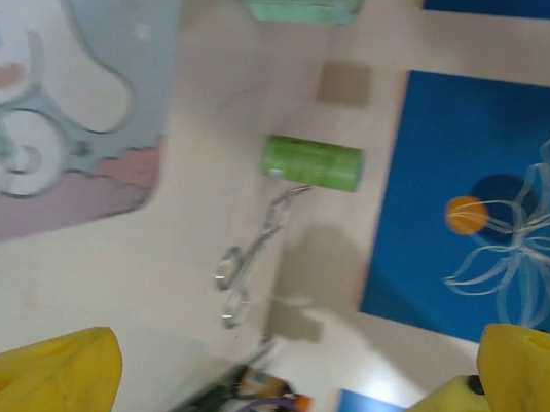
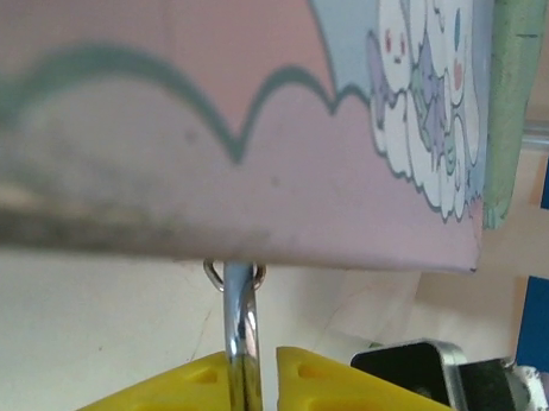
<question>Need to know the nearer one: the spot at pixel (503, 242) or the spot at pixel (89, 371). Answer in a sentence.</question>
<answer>Of the spot at pixel (503, 242) and the spot at pixel (89, 371), the shallower in depth is the spot at pixel (89, 371).</answer>
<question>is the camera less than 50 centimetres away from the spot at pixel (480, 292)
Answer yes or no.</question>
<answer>no</answer>
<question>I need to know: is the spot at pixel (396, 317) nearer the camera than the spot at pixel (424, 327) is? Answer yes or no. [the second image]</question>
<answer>yes</answer>
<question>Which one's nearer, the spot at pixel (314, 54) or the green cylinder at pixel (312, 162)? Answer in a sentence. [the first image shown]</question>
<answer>Looking at the spot at pixel (314, 54) and the green cylinder at pixel (312, 162), the camera sits closer to the green cylinder at pixel (312, 162).</answer>
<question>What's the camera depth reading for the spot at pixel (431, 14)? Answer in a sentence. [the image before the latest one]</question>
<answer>The spot at pixel (431, 14) lies at roughly 67.7 centimetres from the camera.</answer>
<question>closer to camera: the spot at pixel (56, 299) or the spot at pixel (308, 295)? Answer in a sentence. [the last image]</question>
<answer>Comparing the spot at pixel (56, 299) and the spot at pixel (308, 295), the smaller distance from the camera belongs to the spot at pixel (56, 299).</answer>
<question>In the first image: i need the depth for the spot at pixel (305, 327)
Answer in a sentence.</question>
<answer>Relative to the camera, the spot at pixel (305, 327) sits at a depth of 67.9 centimetres.</answer>
